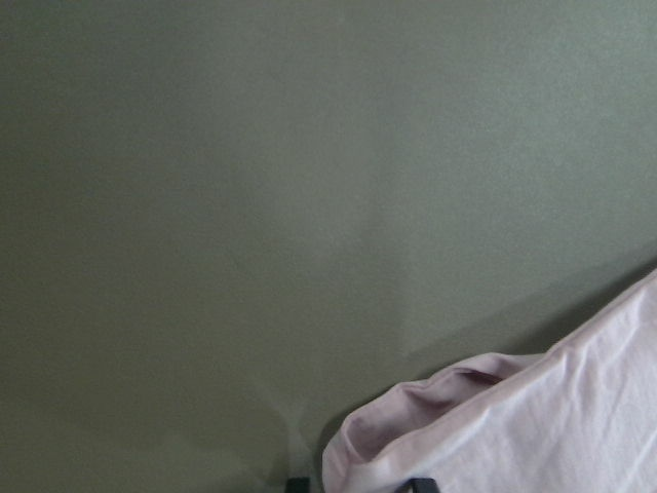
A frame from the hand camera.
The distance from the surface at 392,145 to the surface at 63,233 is 4.5 inches.
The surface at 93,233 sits 6.1 inches from the camera.
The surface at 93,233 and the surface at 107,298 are 0.8 inches apart.
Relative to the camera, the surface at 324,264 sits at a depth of 6.6 inches.
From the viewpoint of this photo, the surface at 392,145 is 6.7 inches away.
